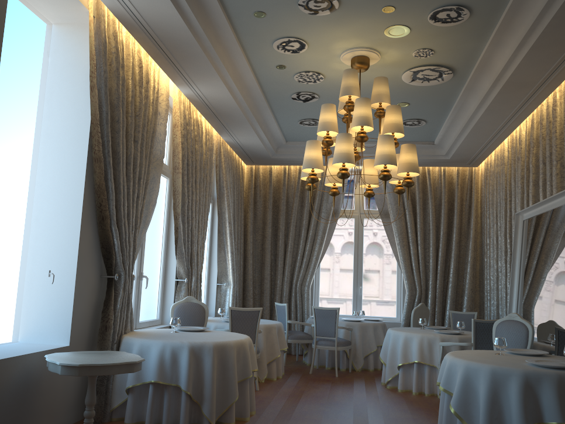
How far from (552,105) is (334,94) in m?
2.98

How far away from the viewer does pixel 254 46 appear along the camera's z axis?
20.9 ft

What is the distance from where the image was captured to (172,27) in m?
5.45

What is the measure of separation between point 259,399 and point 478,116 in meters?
5.19

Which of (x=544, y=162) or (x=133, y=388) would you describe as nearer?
(x=133, y=388)

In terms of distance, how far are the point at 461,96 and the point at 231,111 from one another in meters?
3.44

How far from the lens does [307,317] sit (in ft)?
35.3

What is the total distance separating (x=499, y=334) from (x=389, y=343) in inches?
84.2

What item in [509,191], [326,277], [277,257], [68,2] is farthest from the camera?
[326,277]

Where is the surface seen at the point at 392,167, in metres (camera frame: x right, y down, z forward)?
(1.23, -0.50, 5.85)

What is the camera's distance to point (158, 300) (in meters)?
7.70

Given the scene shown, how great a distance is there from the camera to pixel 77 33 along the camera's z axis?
542 centimetres

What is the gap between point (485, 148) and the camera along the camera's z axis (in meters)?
9.51

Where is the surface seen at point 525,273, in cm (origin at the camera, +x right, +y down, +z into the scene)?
(333, 84, 713)

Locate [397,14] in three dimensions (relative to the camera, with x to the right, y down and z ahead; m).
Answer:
(1.22, -2.09, 5.51)

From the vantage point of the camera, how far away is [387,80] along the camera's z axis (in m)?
6.41

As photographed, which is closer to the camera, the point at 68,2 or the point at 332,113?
the point at 68,2

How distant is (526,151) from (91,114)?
6350mm

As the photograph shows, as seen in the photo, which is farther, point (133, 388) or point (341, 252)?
point (341, 252)

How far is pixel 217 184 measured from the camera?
9755 mm

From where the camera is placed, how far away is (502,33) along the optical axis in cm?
573

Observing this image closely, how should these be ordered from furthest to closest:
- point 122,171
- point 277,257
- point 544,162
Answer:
point 277,257 > point 544,162 > point 122,171

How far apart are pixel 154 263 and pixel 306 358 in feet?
11.8
